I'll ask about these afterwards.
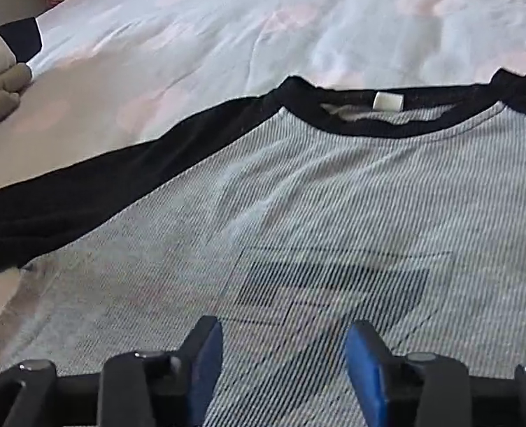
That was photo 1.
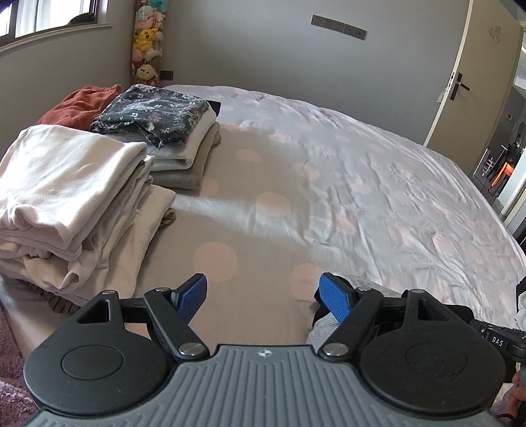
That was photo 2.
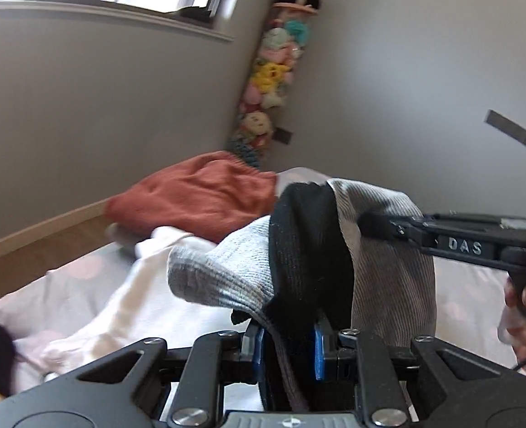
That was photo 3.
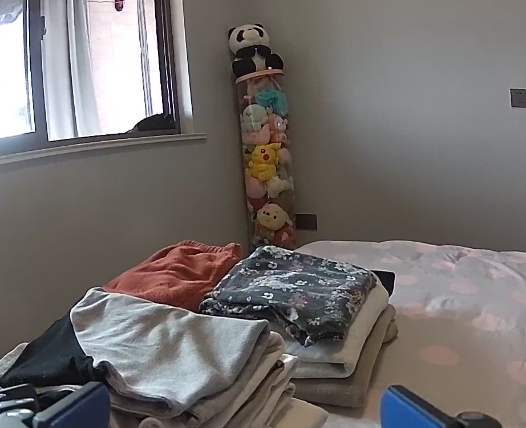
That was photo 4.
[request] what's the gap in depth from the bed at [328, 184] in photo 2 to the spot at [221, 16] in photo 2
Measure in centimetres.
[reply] 79.6 cm.
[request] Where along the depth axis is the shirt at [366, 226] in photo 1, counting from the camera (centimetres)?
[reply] 25.7 cm.
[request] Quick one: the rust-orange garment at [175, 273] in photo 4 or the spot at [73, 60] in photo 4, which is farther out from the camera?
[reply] The spot at [73, 60] in photo 4.
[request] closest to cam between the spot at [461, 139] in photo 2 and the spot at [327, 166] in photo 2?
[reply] The spot at [327, 166] in photo 2.
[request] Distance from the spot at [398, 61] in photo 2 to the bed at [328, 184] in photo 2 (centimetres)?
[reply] 165.3 cm.
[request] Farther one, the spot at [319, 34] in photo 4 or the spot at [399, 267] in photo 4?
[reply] The spot at [319, 34] in photo 4.
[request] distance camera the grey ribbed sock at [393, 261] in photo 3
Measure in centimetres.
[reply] 20.8 cm.
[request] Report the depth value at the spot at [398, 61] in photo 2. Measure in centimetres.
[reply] 139.8 cm.
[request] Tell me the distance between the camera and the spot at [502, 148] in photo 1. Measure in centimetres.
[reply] 26.6 cm.
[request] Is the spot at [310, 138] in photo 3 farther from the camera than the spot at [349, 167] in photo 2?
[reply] Yes.
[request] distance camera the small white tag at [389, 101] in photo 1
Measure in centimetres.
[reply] 32.4 cm.
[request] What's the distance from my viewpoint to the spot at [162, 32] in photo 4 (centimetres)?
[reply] 202.7 cm.
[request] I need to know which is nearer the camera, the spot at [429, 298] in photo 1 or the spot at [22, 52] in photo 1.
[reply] The spot at [429, 298] in photo 1.
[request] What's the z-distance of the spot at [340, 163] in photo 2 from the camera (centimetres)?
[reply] 68.4 cm.
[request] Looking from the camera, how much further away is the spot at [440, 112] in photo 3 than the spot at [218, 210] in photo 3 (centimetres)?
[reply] 114.8 cm.
